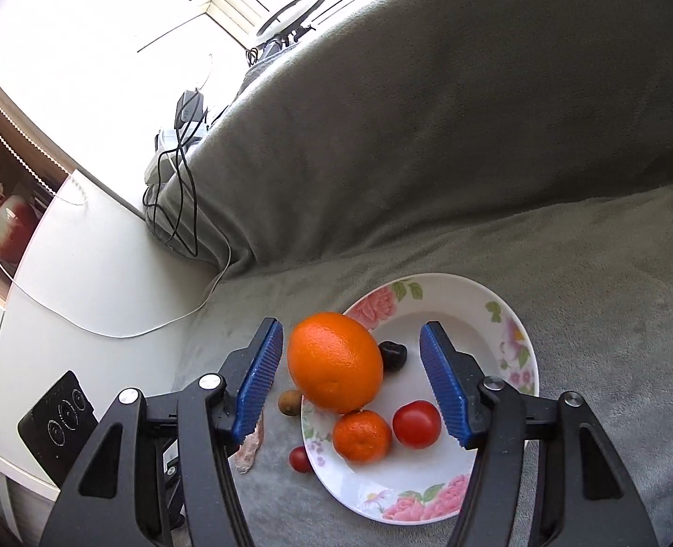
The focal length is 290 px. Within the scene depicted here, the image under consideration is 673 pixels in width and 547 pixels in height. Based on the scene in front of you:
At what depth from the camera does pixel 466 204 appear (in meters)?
0.235

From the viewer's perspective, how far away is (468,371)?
0.273 ft

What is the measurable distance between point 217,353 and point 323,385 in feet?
0.999

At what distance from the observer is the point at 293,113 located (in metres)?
0.205

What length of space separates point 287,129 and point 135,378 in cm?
52.5

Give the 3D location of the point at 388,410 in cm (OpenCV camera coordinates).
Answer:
(3.8, 10.5, 20.2)

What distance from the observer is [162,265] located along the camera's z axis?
51.2 cm

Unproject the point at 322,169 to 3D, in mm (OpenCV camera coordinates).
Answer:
(-13, -96, 256)

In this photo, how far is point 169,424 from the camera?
6.4 cm

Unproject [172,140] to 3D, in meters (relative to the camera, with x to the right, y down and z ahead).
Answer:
(-0.263, -0.204, 0.372)

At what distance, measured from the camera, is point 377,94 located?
0.566 feet

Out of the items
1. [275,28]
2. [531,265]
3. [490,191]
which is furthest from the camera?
[275,28]

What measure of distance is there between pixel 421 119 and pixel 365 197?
0.345 ft

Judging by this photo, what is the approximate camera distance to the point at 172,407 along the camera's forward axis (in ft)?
0.229

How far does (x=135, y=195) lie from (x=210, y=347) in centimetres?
33.5

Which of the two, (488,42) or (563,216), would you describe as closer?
(488,42)

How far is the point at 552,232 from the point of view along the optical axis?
0.575 ft

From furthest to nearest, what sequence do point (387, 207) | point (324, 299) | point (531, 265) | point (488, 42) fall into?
1. point (324, 299)
2. point (387, 207)
3. point (531, 265)
4. point (488, 42)

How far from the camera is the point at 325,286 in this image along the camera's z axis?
1.062ft

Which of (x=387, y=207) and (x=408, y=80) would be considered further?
(x=387, y=207)

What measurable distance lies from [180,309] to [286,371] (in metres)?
0.355

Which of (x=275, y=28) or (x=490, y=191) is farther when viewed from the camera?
(x=275, y=28)

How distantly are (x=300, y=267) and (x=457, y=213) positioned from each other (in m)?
0.220
